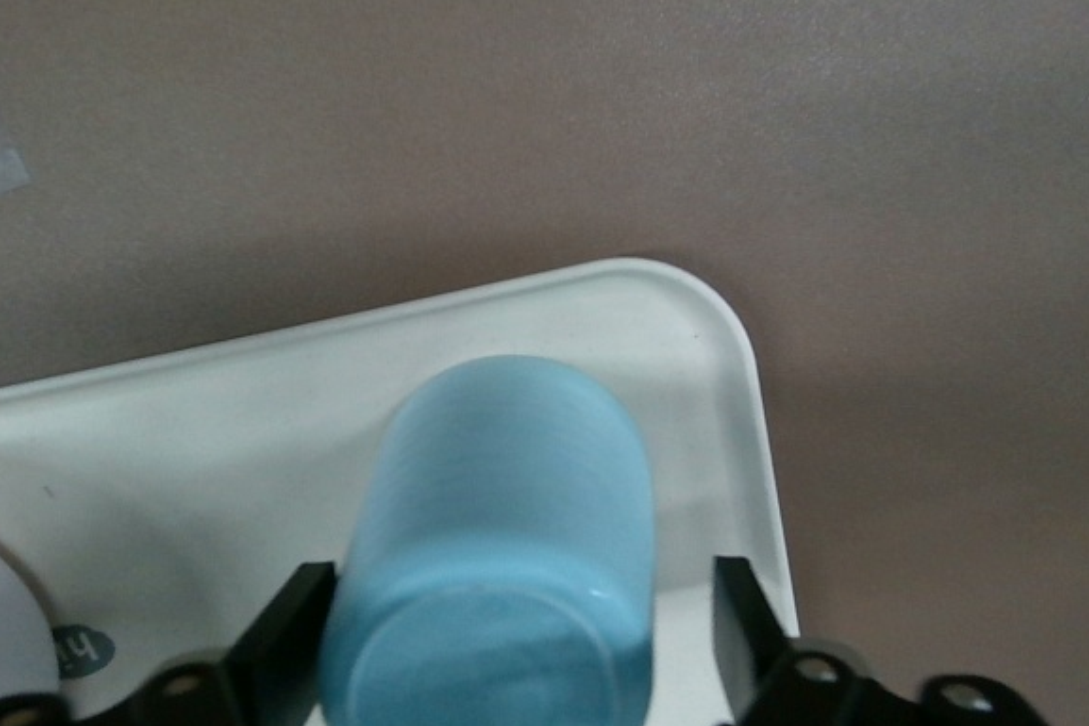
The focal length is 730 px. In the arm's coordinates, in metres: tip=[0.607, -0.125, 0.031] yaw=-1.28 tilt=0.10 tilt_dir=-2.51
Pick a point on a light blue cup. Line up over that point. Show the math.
Light blue cup: pixel (489, 628)
Where the gripper would land: (528, 582)
Offset right in the picture ≈ -0.004 m
Offset up in the picture ≈ 0.019 m, after correcting for the viewing angle (in raw pixels, the point is below the landing spot)
Picture right, in the arm's axes = (cos(yaw), sin(yaw)) = (cos(-1.28), sin(-1.28)) = (0.287, -0.958)
Picture up, in the arm's axes = (-sin(yaw), cos(yaw)) = (0.958, 0.287)
Move = offset right × picture right + offset up × picture up = -0.004 × (0.287, -0.958) + 0.019 × (0.958, 0.287) = (0.017, 0.009) m
New position = tip + move = (0.607, -0.125) + (0.017, 0.009) = (0.624, -0.116) m
Length of the move = √(0.017² + 0.009²) = 0.019 m
Lined up before moving (within 0.02 m)? 0.019 < 0.02, so yes
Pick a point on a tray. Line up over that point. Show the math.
Tray: pixel (159, 491)
Where the gripper would land: (528, 582)
Offset right in the picture ≈ -0.100 m
Offset up in the picture ≈ 0.009 m
Picture right, in the arm's axes = (cos(yaw), sin(yaw)) = (cos(-1.28), sin(-1.28)) = (0.287, -0.958)
Picture up, in the arm's axes = (-sin(yaw), cos(yaw)) = (0.958, 0.287)
Move = offset right × picture right + offset up × picture up = -0.100 × (0.287, -0.958) + 0.009 × (0.958, 0.287) = (-0.020, 0.098) m
New position = tip + move = (0.607, -0.125) + (-0.020, 0.098) = (0.587, -0.027) m
Length of the move = √((-0.020)² + 0.098²) = 0.100 m
Lined up before moving (within 0.02 m)? 0.100 ≥ 0.02, so no
